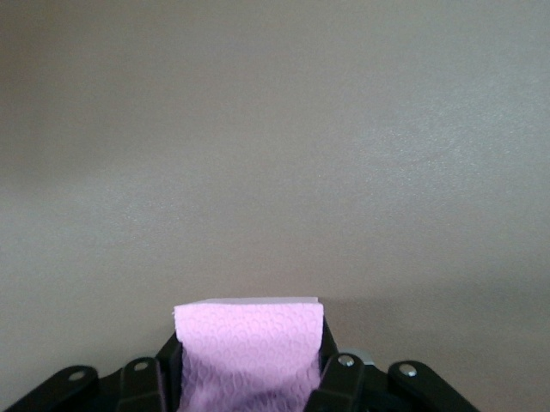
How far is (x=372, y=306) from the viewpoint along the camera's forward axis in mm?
186

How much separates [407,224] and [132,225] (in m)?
0.165

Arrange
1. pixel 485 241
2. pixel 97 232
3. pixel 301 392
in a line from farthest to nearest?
1. pixel 97 232
2. pixel 485 241
3. pixel 301 392

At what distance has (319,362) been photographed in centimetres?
12.1

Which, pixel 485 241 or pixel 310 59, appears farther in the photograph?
pixel 310 59

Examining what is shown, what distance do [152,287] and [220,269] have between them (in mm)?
43

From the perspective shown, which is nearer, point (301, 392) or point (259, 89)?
point (301, 392)

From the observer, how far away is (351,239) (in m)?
0.192

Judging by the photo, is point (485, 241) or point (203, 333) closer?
point (203, 333)

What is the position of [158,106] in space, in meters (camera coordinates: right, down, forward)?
(-0.077, -0.066, 0.214)

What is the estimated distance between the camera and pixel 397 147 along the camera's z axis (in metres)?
0.197

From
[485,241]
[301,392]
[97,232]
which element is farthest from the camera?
[97,232]

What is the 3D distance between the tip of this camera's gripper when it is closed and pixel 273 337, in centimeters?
4.3

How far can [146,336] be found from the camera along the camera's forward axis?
7.65 inches

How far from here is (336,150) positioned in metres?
0.200

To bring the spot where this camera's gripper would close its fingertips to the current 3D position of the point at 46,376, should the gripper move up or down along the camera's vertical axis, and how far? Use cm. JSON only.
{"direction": "down", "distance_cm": 4.2}

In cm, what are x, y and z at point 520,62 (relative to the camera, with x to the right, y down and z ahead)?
(14.6, -8.7, 19.8)

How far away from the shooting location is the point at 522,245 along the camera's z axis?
18.3 centimetres

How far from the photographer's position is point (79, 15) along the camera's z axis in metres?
0.229

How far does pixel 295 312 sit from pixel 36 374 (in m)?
0.178

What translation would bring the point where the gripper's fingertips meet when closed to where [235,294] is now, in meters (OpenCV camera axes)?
(-0.014, -0.009, 0.030)

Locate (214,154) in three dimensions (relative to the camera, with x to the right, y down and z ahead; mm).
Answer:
(-39, -33, 206)

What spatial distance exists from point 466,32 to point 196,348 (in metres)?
0.233

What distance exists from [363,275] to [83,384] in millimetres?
140

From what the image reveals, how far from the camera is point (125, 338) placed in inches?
7.69

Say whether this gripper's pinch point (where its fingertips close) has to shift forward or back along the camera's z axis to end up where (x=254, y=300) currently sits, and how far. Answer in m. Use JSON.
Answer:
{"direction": "back", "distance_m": 0.024}

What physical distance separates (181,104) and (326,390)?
0.184 meters
